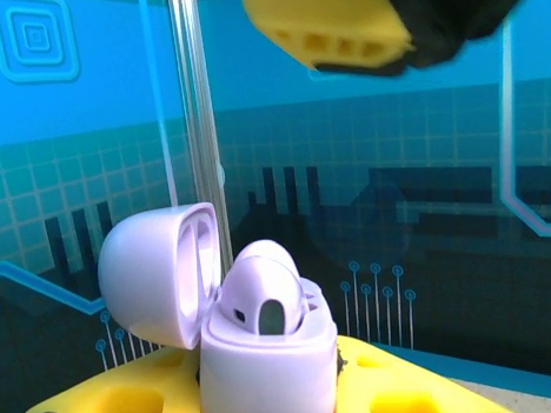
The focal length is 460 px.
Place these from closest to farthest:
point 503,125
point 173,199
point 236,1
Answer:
point 503,125 < point 236,1 < point 173,199

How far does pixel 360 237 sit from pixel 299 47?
1.974 ft

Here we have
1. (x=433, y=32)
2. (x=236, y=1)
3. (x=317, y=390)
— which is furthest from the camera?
(x=236, y=1)

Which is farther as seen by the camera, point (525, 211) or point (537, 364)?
point (537, 364)

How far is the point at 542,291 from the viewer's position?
2.079 feet

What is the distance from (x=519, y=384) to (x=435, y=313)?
0.143 meters

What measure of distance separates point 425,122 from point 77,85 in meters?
0.498

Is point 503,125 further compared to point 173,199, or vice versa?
point 173,199

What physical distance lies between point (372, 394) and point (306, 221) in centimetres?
72.9

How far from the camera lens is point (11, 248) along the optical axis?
0.567 meters

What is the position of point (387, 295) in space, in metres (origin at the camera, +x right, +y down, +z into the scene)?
(0.183, 0.145, 0.754)

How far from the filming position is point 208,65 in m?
0.808

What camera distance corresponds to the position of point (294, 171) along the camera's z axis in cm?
78.0

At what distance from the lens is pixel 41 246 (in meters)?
0.602

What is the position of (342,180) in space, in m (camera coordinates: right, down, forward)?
(0.107, -0.042, 0.741)

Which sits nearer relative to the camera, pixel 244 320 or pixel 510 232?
pixel 244 320

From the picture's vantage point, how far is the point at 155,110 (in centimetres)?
76.6

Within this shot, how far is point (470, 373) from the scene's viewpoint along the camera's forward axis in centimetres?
67.4

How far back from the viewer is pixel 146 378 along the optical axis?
7.1 centimetres

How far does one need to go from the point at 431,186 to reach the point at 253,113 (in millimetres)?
317

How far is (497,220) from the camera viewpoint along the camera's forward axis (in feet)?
2.095

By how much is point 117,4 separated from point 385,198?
20.14 inches

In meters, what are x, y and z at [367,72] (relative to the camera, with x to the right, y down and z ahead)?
(0.038, -0.055, 0.188)
